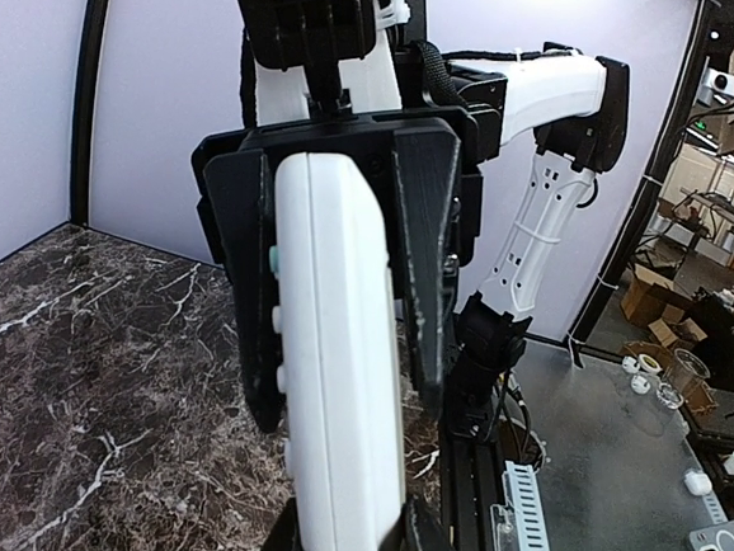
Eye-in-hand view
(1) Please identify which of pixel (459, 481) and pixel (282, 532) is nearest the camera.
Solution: pixel (282, 532)
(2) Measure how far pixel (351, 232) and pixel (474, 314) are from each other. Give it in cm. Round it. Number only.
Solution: 47
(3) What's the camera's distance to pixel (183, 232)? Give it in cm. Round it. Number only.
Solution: 77
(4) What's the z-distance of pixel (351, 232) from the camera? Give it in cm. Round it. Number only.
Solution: 7
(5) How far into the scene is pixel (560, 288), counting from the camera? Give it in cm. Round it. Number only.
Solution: 74
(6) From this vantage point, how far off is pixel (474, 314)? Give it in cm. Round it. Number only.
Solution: 52
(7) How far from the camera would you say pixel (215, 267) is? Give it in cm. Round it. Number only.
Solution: 71
